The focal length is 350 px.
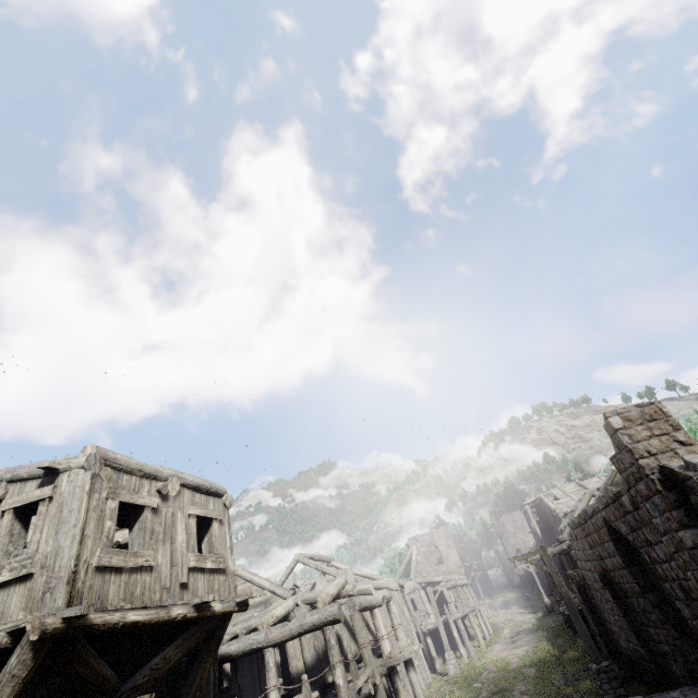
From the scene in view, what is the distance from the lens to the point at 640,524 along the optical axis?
31.6 feet

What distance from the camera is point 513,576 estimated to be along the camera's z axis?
64375 millimetres

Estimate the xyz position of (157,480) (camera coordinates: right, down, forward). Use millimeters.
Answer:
(-4687, 3218, 8547)

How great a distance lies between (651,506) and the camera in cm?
817

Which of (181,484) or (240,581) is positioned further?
(240,581)

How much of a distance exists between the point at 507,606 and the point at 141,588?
57.7 meters

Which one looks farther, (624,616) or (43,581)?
(624,616)

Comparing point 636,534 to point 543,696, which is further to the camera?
point 543,696

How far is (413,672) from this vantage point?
1562cm

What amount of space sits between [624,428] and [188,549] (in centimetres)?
1100

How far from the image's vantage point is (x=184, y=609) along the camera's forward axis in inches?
298

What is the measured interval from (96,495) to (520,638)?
34.3m

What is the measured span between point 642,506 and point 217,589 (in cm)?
1073

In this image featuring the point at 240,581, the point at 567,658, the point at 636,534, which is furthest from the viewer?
the point at 567,658

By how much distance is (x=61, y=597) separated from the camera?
223 inches

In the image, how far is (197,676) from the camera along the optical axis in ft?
27.5

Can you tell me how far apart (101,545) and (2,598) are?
1.52 metres

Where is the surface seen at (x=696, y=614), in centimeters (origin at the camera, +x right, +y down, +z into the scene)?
(866, 662, 870)

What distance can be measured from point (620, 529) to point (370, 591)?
10.5m

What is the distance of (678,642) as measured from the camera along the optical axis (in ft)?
34.1

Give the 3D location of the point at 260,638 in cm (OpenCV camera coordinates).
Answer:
(-317, 1031, 1243)

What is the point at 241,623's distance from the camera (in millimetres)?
14359

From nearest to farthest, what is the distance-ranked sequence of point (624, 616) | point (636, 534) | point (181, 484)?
point (181, 484)
point (636, 534)
point (624, 616)
